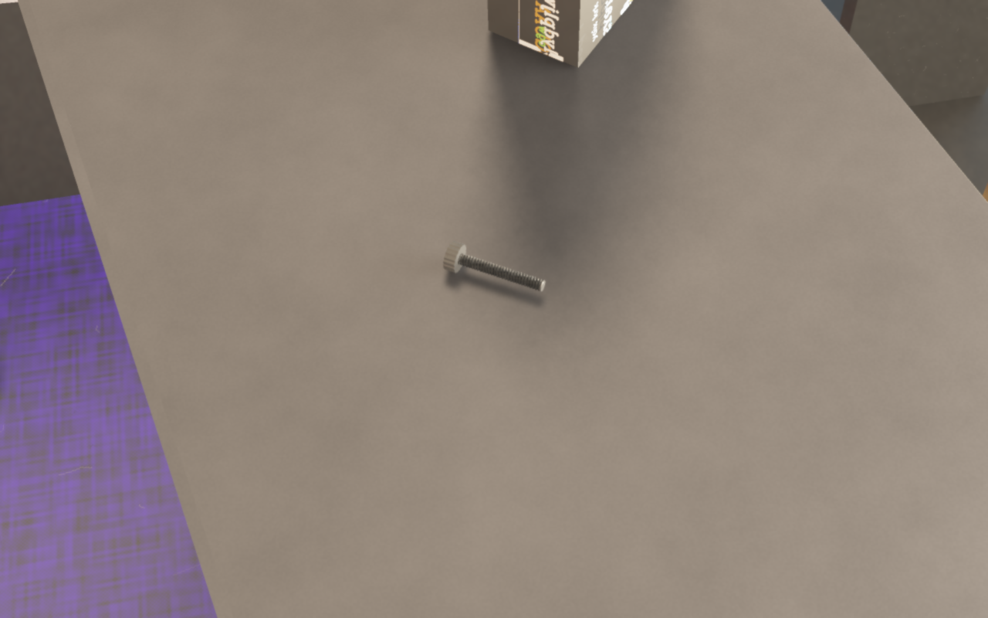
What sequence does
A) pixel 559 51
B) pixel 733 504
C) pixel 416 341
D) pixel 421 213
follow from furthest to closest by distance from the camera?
1. pixel 559 51
2. pixel 421 213
3. pixel 416 341
4. pixel 733 504

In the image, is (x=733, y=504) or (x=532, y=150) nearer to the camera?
(x=733, y=504)

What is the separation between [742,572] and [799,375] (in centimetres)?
6.9

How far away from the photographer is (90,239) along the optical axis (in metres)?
1.090

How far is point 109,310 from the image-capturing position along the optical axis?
3.442ft

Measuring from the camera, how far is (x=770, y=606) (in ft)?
1.243

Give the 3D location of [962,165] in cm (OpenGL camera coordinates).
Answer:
(75.5, 23.1, -223.6)

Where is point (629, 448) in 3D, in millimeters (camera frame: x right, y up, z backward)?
(40, -41, -409)

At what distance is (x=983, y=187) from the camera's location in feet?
7.247

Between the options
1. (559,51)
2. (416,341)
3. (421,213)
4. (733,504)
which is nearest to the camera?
(733,504)

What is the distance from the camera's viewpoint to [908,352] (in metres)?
0.426

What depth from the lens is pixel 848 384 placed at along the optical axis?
16.53 inches

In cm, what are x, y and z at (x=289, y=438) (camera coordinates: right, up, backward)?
(-6.1, -3.8, -41.3)

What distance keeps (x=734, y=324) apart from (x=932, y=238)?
75mm

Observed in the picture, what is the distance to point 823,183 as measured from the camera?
1.529 ft

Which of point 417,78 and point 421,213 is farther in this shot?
point 417,78

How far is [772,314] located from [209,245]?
0.183 m

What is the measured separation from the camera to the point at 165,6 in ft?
1.719

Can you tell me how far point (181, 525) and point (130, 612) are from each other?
0.221ft

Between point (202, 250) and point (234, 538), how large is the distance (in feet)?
0.349

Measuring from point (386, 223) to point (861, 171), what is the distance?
16.1 centimetres

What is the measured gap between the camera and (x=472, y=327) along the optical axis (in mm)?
435
